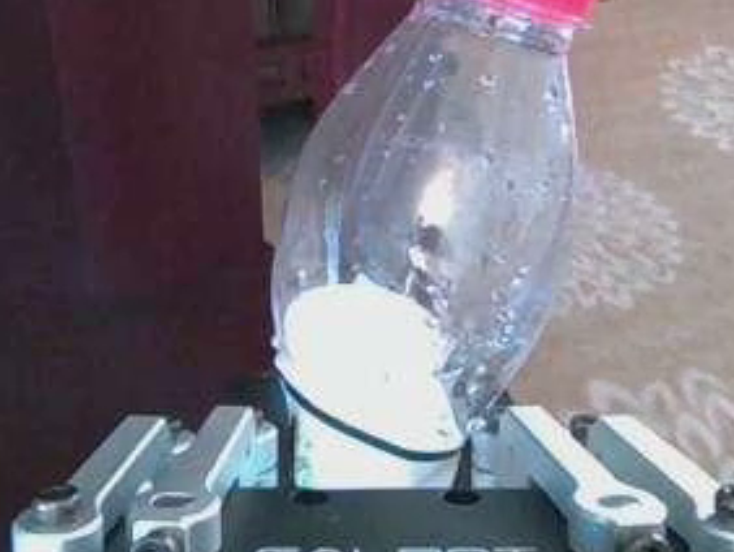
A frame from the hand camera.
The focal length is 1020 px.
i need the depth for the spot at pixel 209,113 Depth: 37.3 in.
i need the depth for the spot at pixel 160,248 Depth: 39.4 in.
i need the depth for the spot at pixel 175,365 Depth: 37.0 in.
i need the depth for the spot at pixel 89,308 Depth: 38.8 in.
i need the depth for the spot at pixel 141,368 Depth: 37.0 in.
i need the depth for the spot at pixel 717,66 Depth: 63.3 in.
